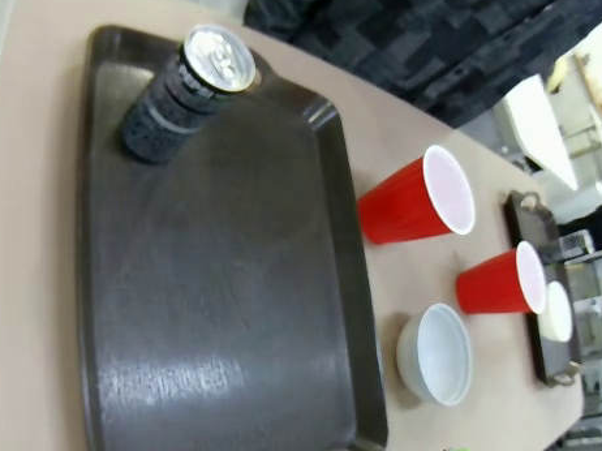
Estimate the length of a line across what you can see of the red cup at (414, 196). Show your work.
Physical size ~ 7.8 cm
Opposite edges: (411, 163), (419, 238)
Apparent size = sqrt((419 - 411)**2 + (238 - 163)**2) = 75 px
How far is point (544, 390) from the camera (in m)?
0.787
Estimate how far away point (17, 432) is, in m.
0.265
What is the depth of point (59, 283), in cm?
30.6
